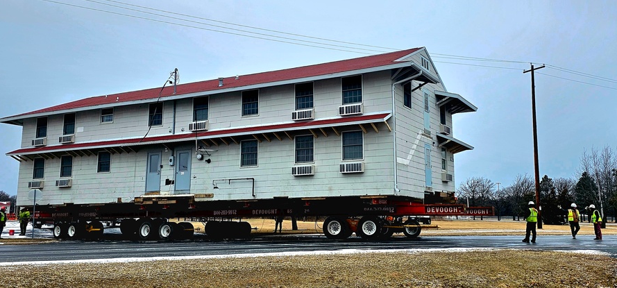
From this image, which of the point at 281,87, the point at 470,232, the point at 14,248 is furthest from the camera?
the point at 470,232

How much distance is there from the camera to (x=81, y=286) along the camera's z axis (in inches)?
396

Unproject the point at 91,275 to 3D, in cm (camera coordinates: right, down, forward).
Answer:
(-405, 245, 1099)

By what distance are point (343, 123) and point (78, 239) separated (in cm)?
1576

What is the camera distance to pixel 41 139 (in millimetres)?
32800

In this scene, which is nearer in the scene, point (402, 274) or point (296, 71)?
point (402, 274)

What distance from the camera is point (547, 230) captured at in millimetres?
39634

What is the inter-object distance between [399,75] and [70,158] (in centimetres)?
1867

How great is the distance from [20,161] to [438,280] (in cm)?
2931

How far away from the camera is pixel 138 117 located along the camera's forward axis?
30280 millimetres

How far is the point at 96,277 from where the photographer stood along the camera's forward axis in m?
10.8

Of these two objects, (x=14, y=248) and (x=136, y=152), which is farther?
(x=136, y=152)

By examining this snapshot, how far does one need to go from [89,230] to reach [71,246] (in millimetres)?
8370

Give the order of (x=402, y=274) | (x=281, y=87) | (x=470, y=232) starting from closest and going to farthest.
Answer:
1. (x=402, y=274)
2. (x=281, y=87)
3. (x=470, y=232)

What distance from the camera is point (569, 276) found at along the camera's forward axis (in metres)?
12.1

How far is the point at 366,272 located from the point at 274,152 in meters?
14.6

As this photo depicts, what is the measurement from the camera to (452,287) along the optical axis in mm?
10812

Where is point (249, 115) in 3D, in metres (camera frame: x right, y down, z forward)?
(-2.75, -1.33, 27.24)

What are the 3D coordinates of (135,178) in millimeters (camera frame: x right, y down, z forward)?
(-8663, 1704, 29377)

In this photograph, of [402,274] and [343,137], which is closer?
[402,274]

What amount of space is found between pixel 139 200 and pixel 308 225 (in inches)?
808

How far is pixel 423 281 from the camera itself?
11.0 metres

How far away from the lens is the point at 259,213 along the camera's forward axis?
25.8 m
